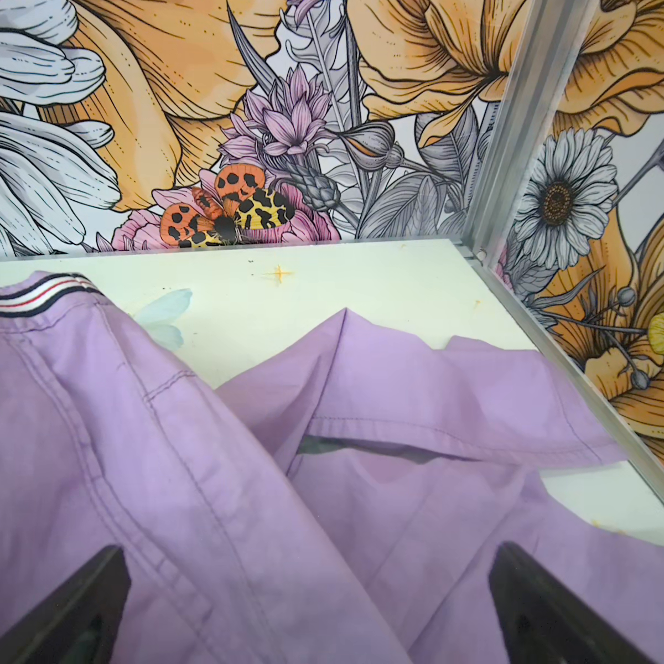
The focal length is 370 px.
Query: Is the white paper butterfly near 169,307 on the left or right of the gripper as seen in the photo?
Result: Left.
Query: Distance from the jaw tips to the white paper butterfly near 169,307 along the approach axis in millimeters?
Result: Around 252 millimetres.
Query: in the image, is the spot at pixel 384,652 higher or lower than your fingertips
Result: Lower.
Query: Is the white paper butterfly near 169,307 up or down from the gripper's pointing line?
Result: Down.
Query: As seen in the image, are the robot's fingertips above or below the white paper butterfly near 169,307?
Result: Below.
